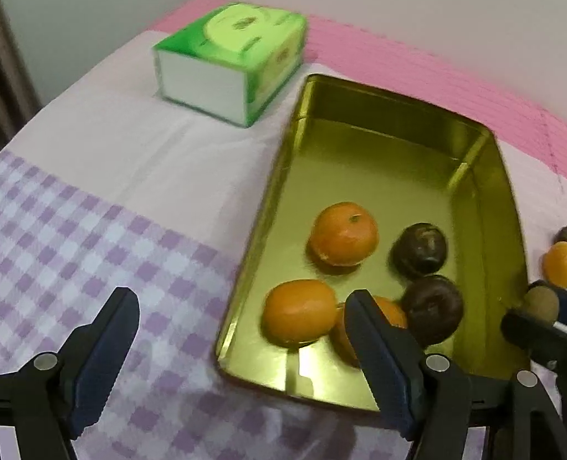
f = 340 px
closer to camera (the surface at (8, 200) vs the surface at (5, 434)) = the surface at (5, 434)
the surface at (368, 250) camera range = 206 millimeters
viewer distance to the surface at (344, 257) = 204 millimeters
